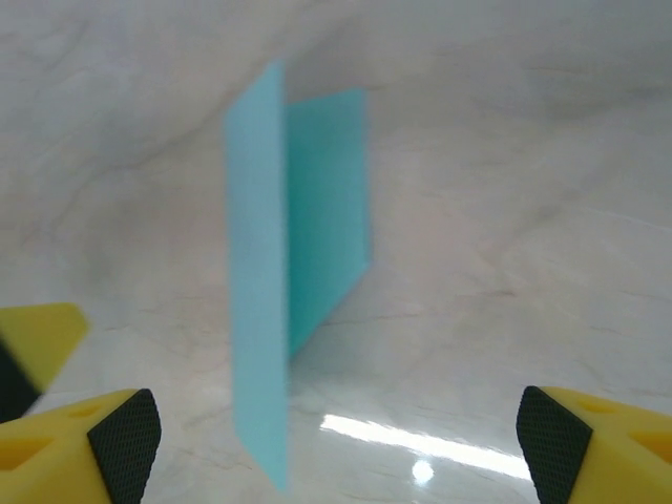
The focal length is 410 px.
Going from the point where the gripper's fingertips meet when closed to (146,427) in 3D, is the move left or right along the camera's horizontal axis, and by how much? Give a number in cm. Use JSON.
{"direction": "left", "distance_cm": 4.1}

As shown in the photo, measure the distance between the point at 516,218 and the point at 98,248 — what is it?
0.297 metres

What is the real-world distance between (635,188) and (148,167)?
0.285 m

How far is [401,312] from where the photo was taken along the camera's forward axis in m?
0.215

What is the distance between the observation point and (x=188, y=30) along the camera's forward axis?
269 mm

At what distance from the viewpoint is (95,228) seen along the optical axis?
32.0 centimetres

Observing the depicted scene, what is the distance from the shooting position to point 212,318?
27.2 cm

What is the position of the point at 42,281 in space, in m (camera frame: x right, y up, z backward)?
(-0.251, -0.025, -0.355)

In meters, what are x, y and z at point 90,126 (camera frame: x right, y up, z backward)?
(-0.186, 0.099, -0.317)

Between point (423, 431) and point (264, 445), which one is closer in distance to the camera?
point (423, 431)

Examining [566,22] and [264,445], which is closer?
[566,22]

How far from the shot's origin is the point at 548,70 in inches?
7.09

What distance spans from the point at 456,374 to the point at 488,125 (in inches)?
4.76

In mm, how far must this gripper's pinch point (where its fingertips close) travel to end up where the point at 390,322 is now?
128

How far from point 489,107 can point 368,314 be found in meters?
0.119

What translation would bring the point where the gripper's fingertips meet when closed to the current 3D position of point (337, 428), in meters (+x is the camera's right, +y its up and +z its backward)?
(0.002, -0.065, -0.142)

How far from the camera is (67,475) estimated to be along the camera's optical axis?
0.064 m

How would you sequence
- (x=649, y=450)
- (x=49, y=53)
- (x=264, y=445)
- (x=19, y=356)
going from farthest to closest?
1. (x=49, y=53)
2. (x=264, y=445)
3. (x=19, y=356)
4. (x=649, y=450)

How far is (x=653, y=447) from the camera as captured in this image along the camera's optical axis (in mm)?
69

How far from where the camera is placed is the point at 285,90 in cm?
23.9

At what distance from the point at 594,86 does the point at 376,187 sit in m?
0.105

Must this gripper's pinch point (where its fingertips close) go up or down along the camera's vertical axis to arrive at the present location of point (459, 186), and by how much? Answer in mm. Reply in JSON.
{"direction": "up", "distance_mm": 68}

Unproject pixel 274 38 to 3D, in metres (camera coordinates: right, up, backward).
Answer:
(-0.033, 0.126, -0.241)

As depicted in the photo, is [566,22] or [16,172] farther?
[16,172]

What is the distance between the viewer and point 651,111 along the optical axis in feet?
0.541

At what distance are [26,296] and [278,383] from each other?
272 mm

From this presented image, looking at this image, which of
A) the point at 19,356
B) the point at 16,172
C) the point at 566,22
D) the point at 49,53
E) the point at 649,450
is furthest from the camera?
the point at 16,172
